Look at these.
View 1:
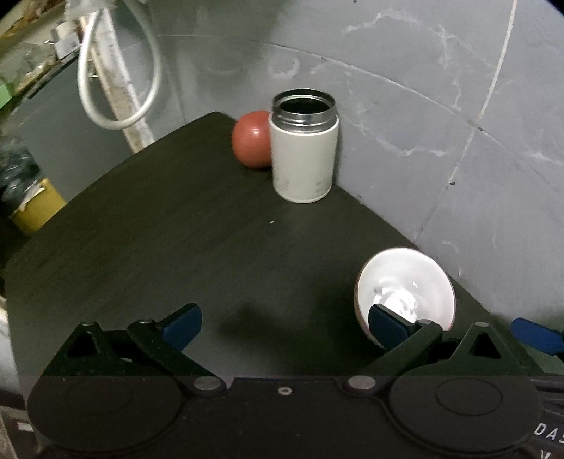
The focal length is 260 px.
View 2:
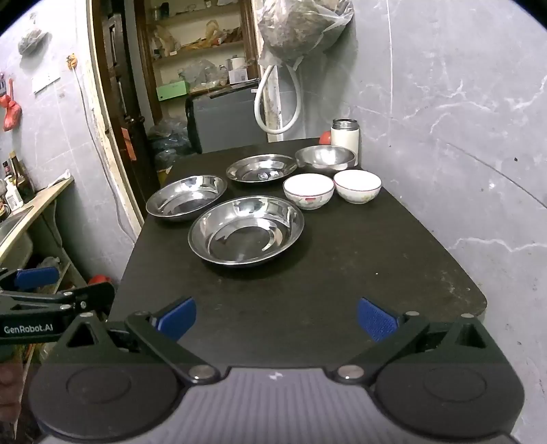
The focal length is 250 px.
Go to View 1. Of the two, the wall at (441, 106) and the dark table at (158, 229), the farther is the dark table.
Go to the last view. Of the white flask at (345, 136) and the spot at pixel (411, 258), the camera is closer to the spot at pixel (411, 258).
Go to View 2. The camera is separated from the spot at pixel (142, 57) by 150 centimetres.
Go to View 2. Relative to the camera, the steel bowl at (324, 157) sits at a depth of 53 centimetres.
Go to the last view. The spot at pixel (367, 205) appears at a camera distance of 43 centimetres.
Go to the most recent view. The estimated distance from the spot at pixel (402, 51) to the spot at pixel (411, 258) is 33 centimetres.
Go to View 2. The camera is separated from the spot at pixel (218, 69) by 179 centimetres.
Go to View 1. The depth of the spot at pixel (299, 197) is 28 centimetres.
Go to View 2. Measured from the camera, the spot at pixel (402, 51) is 29 centimetres away.
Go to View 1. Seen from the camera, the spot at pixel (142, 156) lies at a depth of 35 centimetres.
